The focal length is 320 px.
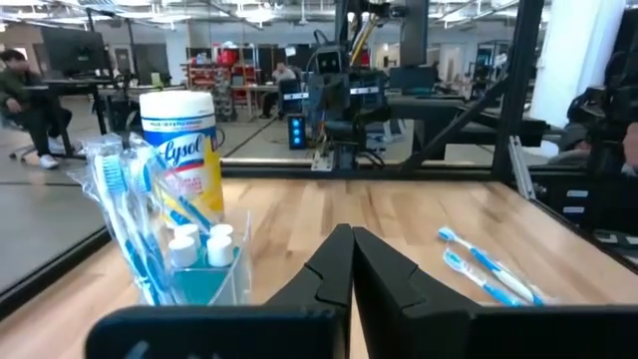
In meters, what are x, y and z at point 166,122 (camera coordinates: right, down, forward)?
(-0.216, -0.084, 0.448)

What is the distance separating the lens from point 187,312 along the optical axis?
35mm

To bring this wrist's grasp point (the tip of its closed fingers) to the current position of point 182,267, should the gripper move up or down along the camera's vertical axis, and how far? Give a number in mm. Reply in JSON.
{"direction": "down", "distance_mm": 50}

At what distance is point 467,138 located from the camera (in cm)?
73.3

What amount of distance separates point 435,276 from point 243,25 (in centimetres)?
412.9

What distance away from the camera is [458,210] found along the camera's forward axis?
0.45m

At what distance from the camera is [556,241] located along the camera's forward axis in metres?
0.38

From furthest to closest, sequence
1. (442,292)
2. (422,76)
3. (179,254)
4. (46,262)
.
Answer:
(422,76) → (46,262) → (179,254) → (442,292)

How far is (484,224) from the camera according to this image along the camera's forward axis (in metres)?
0.41

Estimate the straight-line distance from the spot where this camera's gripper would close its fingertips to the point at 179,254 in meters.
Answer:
0.20

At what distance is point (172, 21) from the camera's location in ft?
12.48

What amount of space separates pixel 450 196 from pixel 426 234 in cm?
11.8

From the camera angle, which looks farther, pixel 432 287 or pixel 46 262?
pixel 46 262

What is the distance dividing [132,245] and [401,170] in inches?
17.54

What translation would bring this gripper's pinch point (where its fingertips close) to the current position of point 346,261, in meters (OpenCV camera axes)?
(-0.004, 0.000, -0.032)

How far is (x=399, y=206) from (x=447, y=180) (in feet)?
0.44

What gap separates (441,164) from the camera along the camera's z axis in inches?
23.69

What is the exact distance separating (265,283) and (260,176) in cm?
27.0

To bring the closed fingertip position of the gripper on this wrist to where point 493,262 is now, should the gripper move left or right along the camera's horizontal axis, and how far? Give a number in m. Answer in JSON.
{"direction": "right", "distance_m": 0.175}

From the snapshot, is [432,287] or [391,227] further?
[391,227]

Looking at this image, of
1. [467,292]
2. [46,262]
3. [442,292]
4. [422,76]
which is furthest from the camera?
[422,76]

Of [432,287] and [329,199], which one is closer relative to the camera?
[432,287]

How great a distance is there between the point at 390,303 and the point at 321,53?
510 mm

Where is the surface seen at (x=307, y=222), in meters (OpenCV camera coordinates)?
(-0.019, 0.053, 0.422)

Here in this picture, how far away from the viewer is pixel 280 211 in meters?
0.45

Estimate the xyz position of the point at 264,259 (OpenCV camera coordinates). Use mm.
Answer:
(-63, 85, 355)

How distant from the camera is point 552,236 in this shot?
15.31 inches
